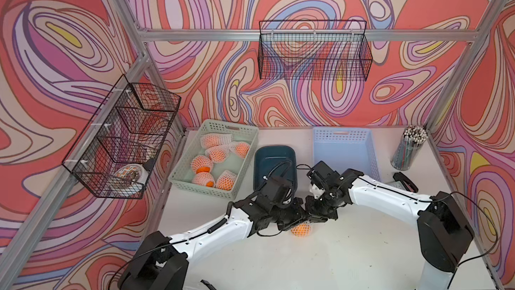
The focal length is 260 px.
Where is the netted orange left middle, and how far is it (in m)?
(200, 161), 1.010 m
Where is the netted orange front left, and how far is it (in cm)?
(204, 179), 95.6 cm
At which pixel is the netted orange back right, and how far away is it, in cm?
(240, 148), 107.1 cm
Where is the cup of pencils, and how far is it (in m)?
(413, 137), 0.940 m
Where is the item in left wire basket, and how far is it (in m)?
(134, 172), 0.722 m
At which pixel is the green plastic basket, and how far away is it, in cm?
(181, 173), 102.5 cm
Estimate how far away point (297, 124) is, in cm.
125.7
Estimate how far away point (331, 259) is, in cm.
85.7
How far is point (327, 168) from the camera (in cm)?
72.3
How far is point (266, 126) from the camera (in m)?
1.26
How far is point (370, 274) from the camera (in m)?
0.83
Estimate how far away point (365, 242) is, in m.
0.88
